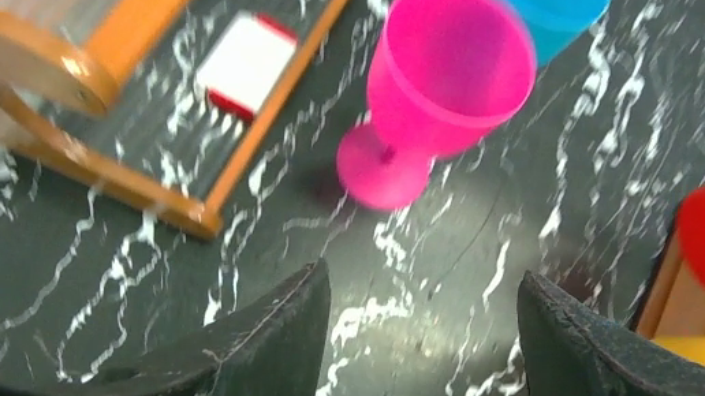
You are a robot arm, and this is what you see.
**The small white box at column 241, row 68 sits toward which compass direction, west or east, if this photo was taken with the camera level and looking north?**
west

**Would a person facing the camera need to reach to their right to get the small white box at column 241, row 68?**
yes

